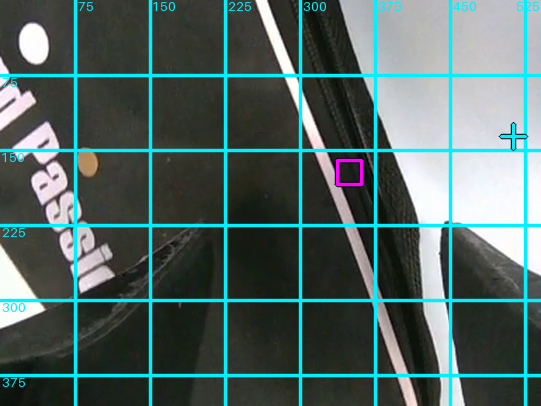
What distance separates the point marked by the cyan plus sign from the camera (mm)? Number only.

171

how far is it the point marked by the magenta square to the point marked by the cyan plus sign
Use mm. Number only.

62

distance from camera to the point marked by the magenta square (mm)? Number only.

151

